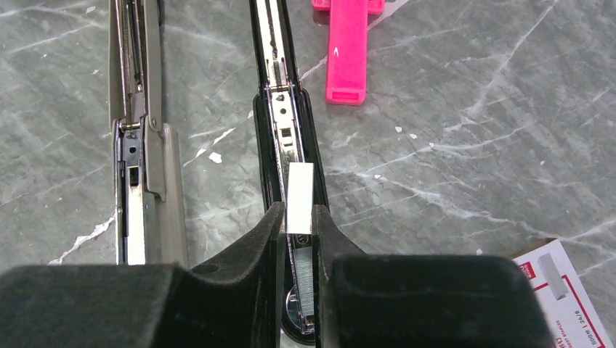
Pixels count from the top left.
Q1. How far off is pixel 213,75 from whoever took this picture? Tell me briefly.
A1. Measured from the camera, pixel 213,75 is 8.5 inches away.

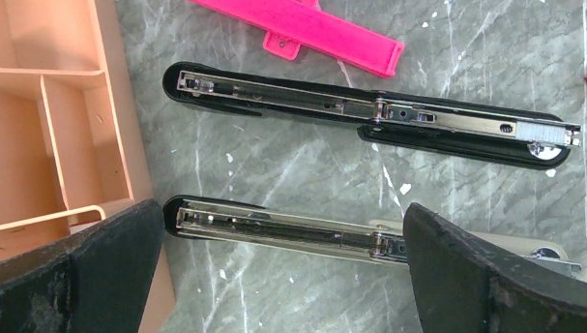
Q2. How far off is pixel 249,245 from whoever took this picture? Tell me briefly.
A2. Measured from the camera, pixel 249,245 is 11.8 inches away.

